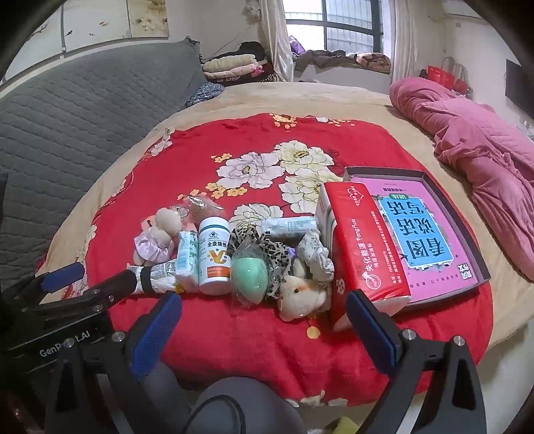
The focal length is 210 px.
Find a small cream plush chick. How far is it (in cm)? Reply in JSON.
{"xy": [301, 297], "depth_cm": 21.6}
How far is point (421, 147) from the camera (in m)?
0.560
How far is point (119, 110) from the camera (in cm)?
64.0
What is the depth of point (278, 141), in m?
0.551
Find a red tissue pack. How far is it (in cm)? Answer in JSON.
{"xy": [356, 237], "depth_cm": 20.9}
